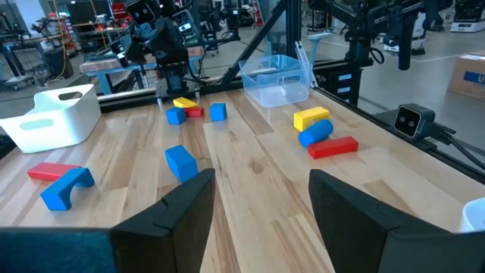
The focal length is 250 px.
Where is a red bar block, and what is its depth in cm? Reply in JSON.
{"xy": [194, 112], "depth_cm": 58.8}
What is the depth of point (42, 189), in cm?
38.7
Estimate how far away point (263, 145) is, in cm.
44.2
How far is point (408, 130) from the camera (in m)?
0.397
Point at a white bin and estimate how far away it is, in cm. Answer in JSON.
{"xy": [56, 125], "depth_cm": 48.6}
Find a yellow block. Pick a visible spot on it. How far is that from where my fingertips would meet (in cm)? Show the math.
Where the fingertips would meet: pixel (266, 181), depth ≈ 11.0 cm
Yellow block: pixel (315, 114), depth ≈ 46.3 cm
Ahead = object depth − fingertip depth = 46.3 − 11.0 = 35.3 cm
Right of the fingertips ≈ 12.5 cm
Down from the fingertips ≈ -6.6 cm
Total distance = √(ahead² + right² + down²) = √(35.3² + 12.5² + (-6.6)²) = 38.0 cm
